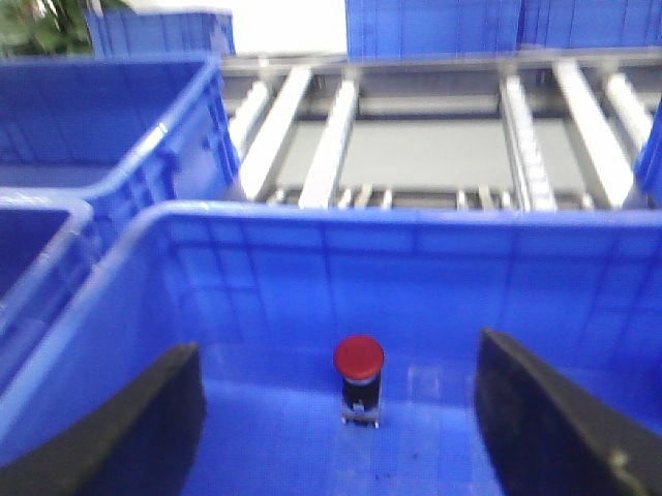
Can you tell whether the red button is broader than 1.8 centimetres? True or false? true
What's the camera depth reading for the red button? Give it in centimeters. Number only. 37.1
